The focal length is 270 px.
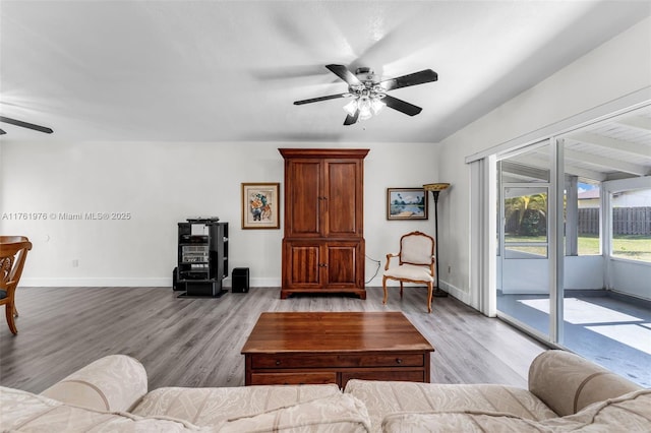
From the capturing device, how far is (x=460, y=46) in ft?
6.85

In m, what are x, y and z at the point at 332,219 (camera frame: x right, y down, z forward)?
(0.10, 0.04, 4.29)

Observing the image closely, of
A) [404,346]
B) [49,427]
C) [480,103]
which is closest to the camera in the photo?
[49,427]

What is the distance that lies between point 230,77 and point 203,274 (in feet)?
9.95

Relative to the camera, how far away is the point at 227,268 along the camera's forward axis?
15.8ft

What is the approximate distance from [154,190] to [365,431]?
5460 mm

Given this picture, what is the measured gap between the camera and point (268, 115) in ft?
11.7

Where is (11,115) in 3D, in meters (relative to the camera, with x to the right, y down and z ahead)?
(-4.07, -1.31, 3.53)

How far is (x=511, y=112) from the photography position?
301 centimetres

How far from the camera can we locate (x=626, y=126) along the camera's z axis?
2.10m

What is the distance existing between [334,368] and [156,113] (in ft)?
12.1

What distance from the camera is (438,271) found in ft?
15.6

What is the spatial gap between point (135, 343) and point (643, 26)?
4795mm

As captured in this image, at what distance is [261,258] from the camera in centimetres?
486

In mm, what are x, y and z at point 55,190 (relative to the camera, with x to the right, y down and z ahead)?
(-4809, -462, 4852)

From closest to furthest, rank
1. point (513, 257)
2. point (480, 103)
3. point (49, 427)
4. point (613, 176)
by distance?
point (49, 427), point (613, 176), point (480, 103), point (513, 257)

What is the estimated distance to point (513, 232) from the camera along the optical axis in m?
3.60

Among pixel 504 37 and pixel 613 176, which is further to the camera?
pixel 613 176

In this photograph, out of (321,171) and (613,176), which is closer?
(613,176)

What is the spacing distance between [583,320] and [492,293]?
88 centimetres

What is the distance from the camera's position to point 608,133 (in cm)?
223

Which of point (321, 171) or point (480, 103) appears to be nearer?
point (480, 103)

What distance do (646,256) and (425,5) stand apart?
2511mm
